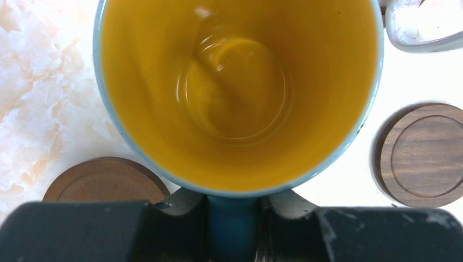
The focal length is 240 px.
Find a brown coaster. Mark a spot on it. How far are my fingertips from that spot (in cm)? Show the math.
Where the fingertips would meet: at (235, 161), depth: about 14.9 cm
Brown coaster: at (106, 178), depth: about 18.8 cm
Ahead = object depth - fingertip depth = 18.8 - 14.9 = 3.9 cm
Right of the fingertips: about -10.3 cm
Down from the fingertips: about 1.9 cm
Straight-line distance = sqrt(ahead^2 + right^2 + down^2) = sqrt(3.9^2 + (-10.3)^2 + 1.9^2) = 11.2 cm
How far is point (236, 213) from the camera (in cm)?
8.9
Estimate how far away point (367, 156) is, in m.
0.199
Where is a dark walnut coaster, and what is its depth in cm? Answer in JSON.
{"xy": [419, 148], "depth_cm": 19.4}
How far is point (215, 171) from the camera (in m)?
0.082
